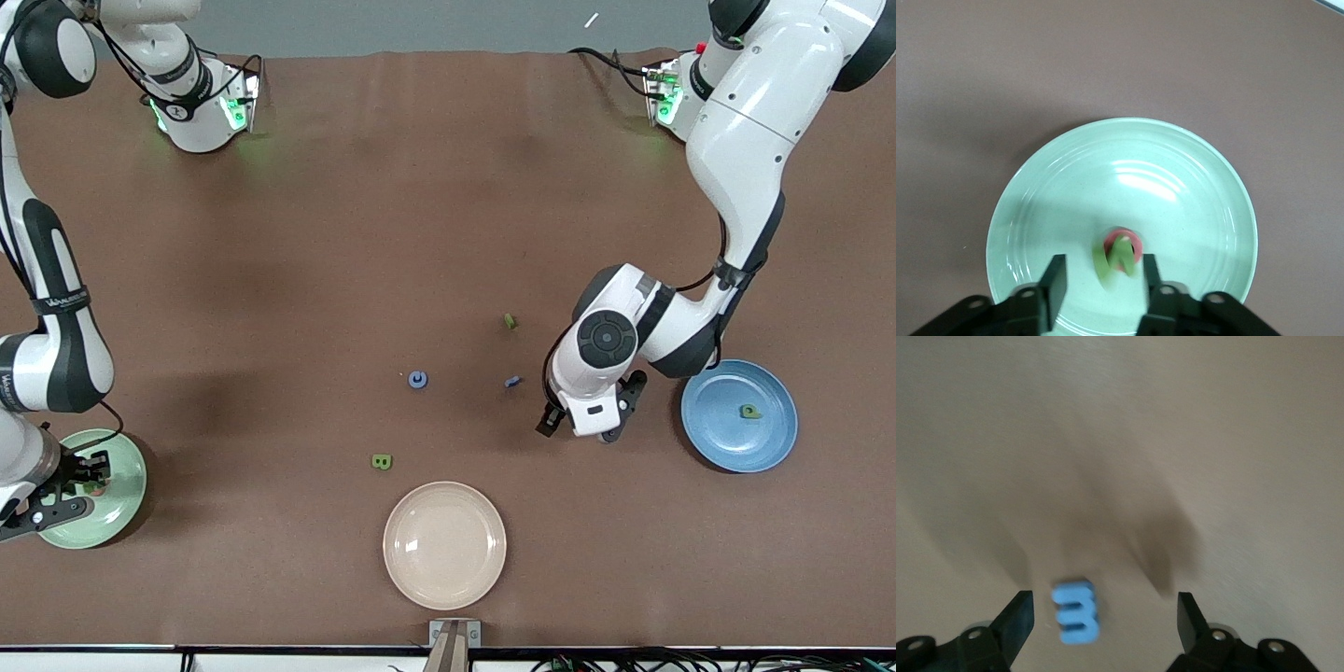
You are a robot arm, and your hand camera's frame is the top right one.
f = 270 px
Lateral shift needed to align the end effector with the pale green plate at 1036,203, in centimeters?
5.0 centimeters left, approximately.
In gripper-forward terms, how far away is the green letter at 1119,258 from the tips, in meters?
About 0.040 meters along the axis.
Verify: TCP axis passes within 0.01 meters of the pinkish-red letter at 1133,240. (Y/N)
N.
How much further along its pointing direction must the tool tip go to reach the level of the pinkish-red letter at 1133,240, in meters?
Close to 0.046 meters.
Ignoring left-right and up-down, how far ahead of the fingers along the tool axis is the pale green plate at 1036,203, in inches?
Looks like 1.4 inches.
